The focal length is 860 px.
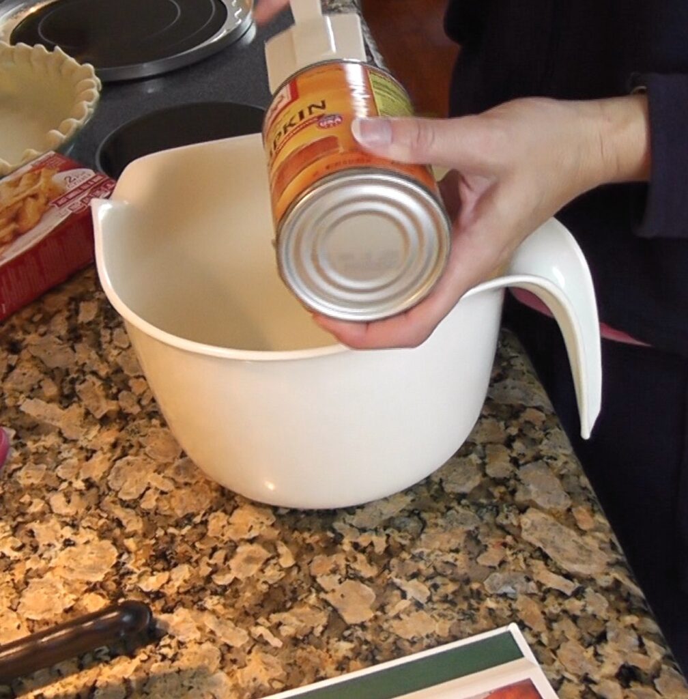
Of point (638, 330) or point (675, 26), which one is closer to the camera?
point (675, 26)

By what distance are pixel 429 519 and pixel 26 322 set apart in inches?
18.2

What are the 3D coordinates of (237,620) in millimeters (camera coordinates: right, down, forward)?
(-74, 189, 599)

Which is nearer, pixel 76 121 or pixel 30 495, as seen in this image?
pixel 30 495

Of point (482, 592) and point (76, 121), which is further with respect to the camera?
point (76, 121)

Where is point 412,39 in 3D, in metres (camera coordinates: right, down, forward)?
(0.25, -1.14, 3.15)

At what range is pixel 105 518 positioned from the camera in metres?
0.67

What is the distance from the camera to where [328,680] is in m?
0.56

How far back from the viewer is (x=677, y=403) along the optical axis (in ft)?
2.54

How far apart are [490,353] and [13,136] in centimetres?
75

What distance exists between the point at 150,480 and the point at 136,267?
0.17 metres

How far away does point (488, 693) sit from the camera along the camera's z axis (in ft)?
1.76

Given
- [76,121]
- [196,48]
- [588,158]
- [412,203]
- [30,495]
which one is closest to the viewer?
[412,203]

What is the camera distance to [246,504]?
673 mm

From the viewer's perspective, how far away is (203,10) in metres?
1.25

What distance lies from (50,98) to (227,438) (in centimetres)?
69

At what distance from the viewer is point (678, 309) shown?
2.22 feet

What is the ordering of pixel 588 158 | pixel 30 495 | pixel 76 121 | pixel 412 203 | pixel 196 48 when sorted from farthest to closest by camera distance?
pixel 196 48, pixel 76 121, pixel 30 495, pixel 588 158, pixel 412 203

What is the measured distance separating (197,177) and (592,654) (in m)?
0.49

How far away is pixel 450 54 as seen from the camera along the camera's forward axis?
3004 millimetres

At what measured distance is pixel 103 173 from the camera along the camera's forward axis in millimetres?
916

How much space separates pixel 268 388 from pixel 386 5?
10.4ft

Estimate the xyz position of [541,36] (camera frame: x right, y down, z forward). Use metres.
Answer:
(0.16, -0.26, 0.72)
